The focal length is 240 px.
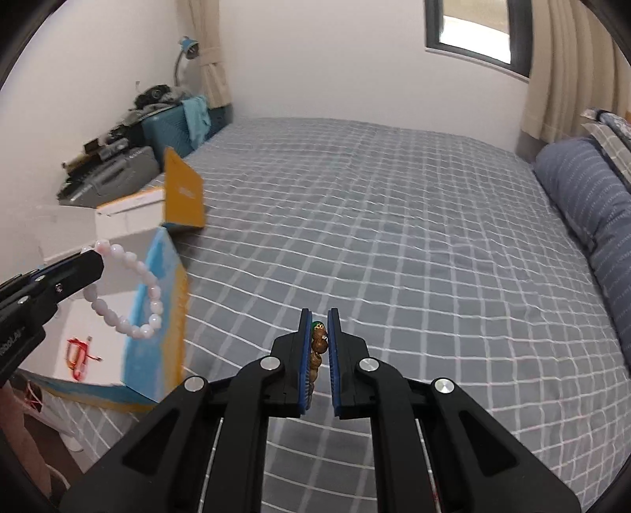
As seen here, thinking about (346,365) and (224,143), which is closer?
(346,365)

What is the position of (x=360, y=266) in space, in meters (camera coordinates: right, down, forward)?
(0.063, 0.015, 0.396)

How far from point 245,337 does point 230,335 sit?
23 mm

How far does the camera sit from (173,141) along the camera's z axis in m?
0.83

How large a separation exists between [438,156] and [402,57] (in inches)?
18.50

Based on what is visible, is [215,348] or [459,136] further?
[459,136]

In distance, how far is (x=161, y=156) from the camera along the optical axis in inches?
31.68

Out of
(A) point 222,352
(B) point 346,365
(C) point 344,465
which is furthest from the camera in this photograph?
(A) point 222,352

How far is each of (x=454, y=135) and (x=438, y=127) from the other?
0.268ft

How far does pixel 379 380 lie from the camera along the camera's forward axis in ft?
0.21

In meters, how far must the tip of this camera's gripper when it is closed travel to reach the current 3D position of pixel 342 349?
0.04

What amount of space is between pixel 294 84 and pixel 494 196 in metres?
0.96

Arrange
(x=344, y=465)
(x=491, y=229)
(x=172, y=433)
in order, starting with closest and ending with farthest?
(x=172, y=433) → (x=344, y=465) → (x=491, y=229)

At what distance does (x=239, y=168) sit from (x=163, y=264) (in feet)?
1.85

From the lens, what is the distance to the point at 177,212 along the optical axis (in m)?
0.34

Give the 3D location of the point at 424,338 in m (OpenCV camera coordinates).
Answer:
(0.136, 0.107, 0.287)

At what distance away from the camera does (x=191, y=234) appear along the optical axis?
483mm

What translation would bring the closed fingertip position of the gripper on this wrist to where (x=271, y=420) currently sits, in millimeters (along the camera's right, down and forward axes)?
(-56, 141, 88)

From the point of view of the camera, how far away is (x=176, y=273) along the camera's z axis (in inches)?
12.47

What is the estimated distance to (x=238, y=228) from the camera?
0.49m

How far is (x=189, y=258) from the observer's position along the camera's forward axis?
41.6cm

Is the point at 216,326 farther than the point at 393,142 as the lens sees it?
No

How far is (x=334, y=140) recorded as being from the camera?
2.755ft

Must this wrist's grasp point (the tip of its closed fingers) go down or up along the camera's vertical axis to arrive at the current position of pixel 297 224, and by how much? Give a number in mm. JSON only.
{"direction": "up", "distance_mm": 103}

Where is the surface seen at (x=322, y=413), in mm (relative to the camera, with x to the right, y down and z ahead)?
(0, 168, 223)

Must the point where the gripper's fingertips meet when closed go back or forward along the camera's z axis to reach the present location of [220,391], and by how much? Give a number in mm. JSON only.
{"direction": "back", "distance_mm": 65}

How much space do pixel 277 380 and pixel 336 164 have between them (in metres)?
0.73
